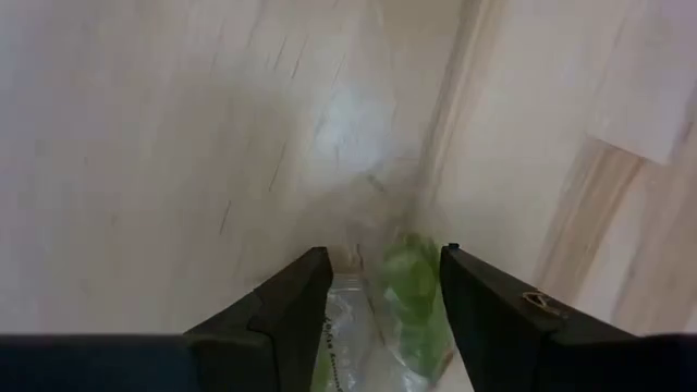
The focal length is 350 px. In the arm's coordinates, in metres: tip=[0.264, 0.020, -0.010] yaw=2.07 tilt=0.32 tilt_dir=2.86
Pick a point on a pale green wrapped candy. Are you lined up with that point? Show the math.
Pale green wrapped candy: at (414, 294)
Spot straight below the gripper: (381, 258)
Gap right in the image ≈ 0.012 m
Gap up in the image ≈ -0.012 m
Image right, in the arm's axes = (cos(yaw), sin(yaw)) = (cos(2.07), sin(2.07)) = (-0.479, 0.878)
Image up, in the arm's axes = (-sin(yaw), cos(yaw)) = (-0.878, -0.479)
Move = gap right * image right + gap up * image up = 0.012 * (-0.479, 0.878) + (-0.012) * (-0.878, -0.479) = (0.005, 0.016) m
Goal = tip + move = (0.264, 0.020) + (0.005, 0.016) = (0.269, 0.036) m
Distance to move = sqrt(0.005^2 + 0.016^2) = 0.017 m
Lined up (within 0.02 m)? 0.017 < 0.02, so yes
